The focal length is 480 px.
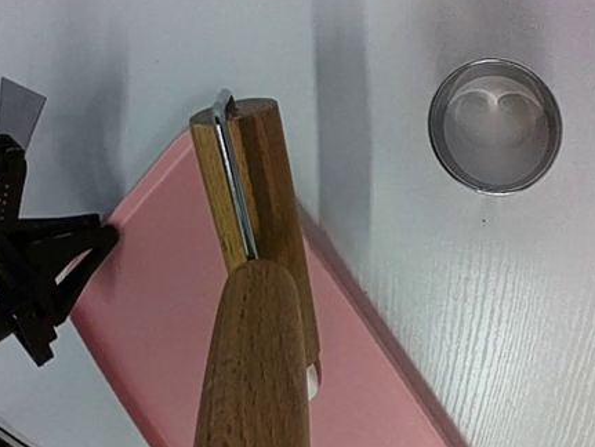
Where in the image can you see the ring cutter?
[493, 124]

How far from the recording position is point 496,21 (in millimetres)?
218

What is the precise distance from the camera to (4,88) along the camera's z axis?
0.39 m

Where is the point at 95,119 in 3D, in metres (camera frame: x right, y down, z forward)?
(-0.154, -0.083, 0.340)

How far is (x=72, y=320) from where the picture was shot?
369mm

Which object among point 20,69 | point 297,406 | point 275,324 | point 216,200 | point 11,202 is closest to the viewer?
point 297,406

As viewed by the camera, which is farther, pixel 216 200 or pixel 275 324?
pixel 216 200

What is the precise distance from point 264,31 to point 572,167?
189 mm

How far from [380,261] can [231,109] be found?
144mm

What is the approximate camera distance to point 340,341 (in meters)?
0.28

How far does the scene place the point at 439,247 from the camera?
0.25 meters

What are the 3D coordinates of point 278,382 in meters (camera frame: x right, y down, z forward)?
(-0.004, 0.036, 0.103)

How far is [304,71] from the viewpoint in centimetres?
26.6

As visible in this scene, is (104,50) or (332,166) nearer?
(332,166)

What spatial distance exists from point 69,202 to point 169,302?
0.425 feet

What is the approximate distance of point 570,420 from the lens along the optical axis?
0.733 feet

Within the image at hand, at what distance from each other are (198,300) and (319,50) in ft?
0.59

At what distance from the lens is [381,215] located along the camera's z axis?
0.26 meters
